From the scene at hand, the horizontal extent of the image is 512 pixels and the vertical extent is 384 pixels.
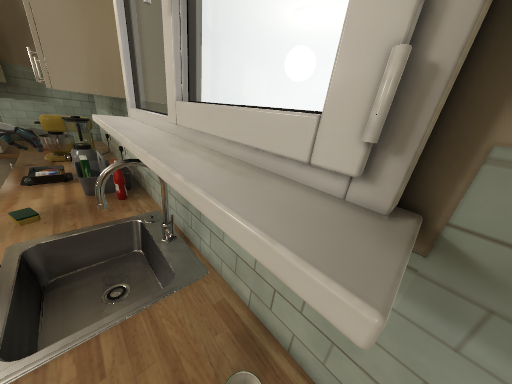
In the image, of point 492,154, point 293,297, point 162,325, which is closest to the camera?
point 492,154

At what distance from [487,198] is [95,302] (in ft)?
3.44

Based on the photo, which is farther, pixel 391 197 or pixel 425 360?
pixel 425 360

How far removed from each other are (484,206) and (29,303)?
1088 mm

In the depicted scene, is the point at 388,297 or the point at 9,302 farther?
the point at 9,302

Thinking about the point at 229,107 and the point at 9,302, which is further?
the point at 9,302

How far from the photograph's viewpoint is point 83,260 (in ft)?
2.62

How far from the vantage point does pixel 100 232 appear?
2.661ft

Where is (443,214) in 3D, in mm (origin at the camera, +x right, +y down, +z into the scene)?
(220, 26, 214)

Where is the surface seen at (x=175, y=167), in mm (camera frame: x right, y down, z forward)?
(-125, -38, 284)

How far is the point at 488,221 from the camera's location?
0.623 ft

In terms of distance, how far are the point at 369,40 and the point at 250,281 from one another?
546 millimetres

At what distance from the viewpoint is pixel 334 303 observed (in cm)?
11.1

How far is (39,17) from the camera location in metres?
0.80

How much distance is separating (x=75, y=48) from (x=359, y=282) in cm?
144.0

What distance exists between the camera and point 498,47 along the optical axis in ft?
0.55

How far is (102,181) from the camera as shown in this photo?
55.6 centimetres

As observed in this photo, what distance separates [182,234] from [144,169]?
1.865 feet

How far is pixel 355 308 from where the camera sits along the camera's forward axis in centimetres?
10.3

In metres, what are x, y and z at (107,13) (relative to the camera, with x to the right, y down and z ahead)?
(-0.749, -0.901, 0.923)

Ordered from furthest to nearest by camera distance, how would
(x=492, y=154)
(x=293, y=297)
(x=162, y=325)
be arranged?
(x=162, y=325) > (x=293, y=297) > (x=492, y=154)

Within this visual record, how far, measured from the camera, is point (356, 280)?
11.7cm

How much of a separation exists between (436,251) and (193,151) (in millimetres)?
433
